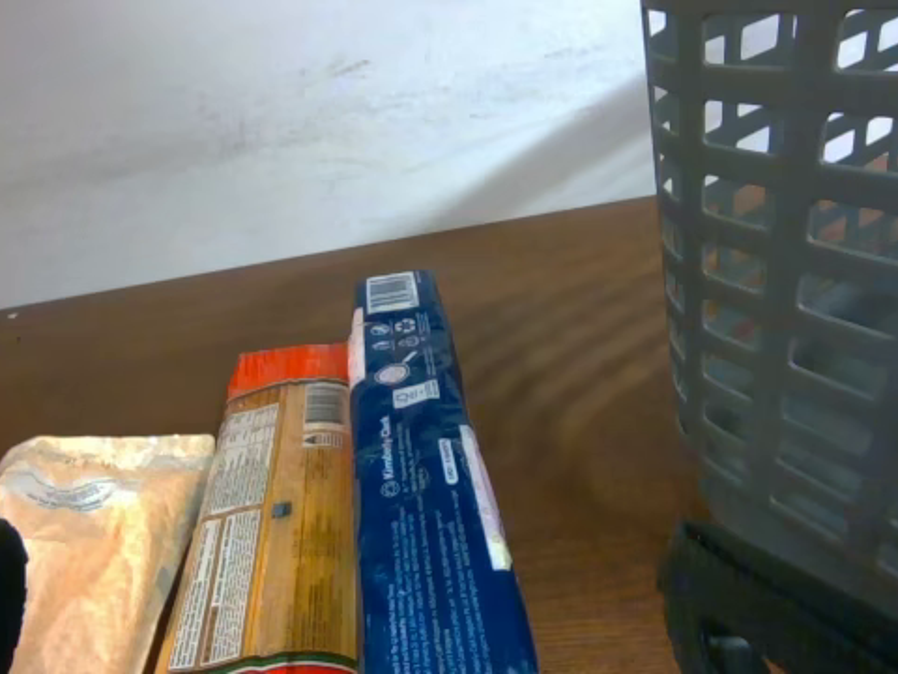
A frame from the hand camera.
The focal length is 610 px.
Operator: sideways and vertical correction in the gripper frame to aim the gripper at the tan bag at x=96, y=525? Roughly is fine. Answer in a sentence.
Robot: It's 141 mm to the left and 154 mm down in the gripper's frame.
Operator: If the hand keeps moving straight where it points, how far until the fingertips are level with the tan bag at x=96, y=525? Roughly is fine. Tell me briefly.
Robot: 169 mm in the pointing direction.
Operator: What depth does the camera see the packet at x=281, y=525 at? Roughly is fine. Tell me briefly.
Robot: 293 mm or so.
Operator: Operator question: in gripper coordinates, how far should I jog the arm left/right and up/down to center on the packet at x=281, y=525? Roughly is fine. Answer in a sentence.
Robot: Aligning the claw with the packet at x=281, y=525 in the gripper's frame takes 41 mm to the left and 137 mm down.
